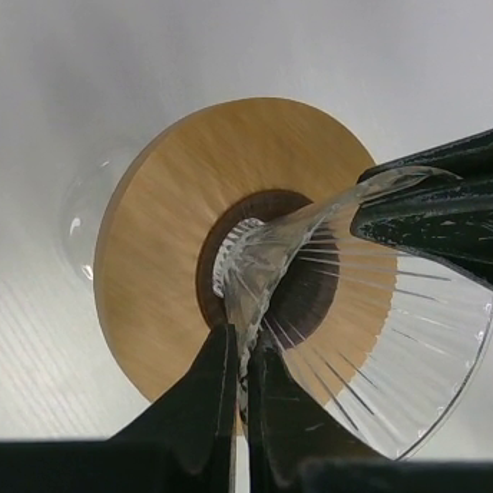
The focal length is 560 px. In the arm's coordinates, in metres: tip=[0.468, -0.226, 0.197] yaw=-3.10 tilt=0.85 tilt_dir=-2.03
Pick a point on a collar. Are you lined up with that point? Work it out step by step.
Collar: pixel (161, 258)
Spot straight below the gripper: (191, 319)
Offset right in the picture ≈ -0.010 m
Offset up in the picture ≈ 0.019 m
Picture right, in the arm's axes = (cos(yaw), sin(yaw)) = (cos(-3.10), sin(-3.10)) = (-0.999, -0.042)
Picture up, in the arm's axes = (-sin(yaw), cos(yaw)) = (0.042, -0.999)
Move = offset right × picture right + offset up × picture up = -0.010 × (-0.999, -0.042) + 0.019 × (0.042, -0.999) = (0.011, -0.019) m
Target = tip + move = (0.468, -0.226) + (0.011, -0.019) = (0.479, -0.245) m
Distance to move = √(0.011² + (-0.019)²) = 0.022 m
Lined up (within 0.02 m)? 0.022 ≥ 0.02, so no
